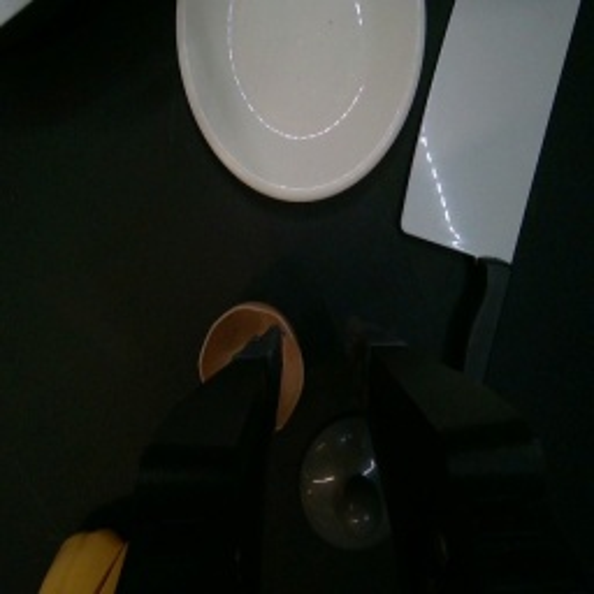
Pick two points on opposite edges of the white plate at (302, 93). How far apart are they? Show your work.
Real size ≈ 9.4 cm
Edges: (189, 100), (409, 100)
Size in the image = 409 - 189 = 220 px
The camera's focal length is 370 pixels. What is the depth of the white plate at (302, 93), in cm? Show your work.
Distance = focal length × real size / size in the image = 370 × 9.4 / 220 = 15.8 cm
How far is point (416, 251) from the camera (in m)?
0.17
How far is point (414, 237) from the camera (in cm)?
16.9
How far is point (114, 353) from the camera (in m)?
0.18
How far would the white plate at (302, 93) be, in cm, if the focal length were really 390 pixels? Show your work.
Distance = focal length × real size / size in the image = 390 × 9.4 / 220 = 16.7 cm
